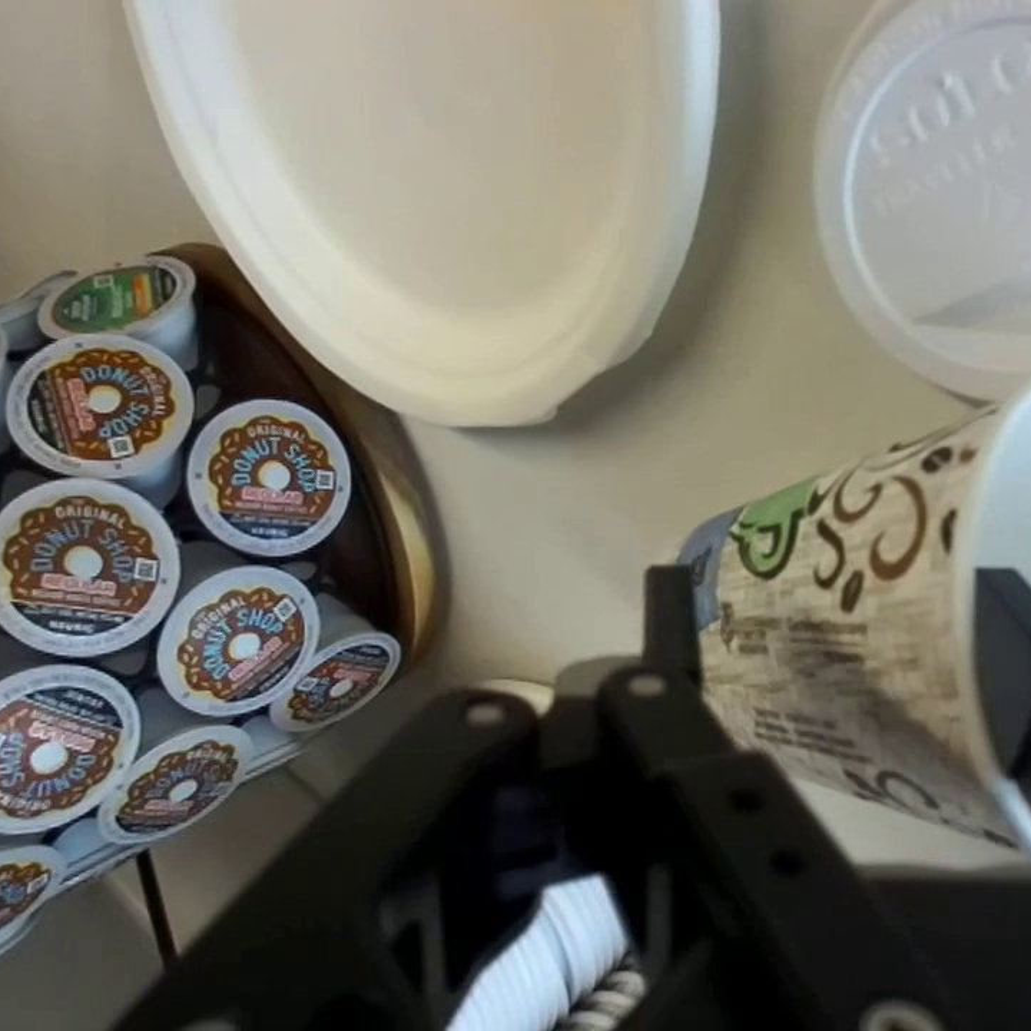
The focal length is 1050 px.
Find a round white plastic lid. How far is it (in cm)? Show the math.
Location: (268, 456)
Endpoints: (188, 478), (352, 478)
Size in the image = 352 - 188 = 164 px
Physical size ~ 5.1 cm
Depth = focal length * physical size / size in the image = 1050 * 5.1 / 164 = 32.7 cm
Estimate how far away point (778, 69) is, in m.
0.22
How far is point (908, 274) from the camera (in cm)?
20.8
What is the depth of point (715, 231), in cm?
25.3
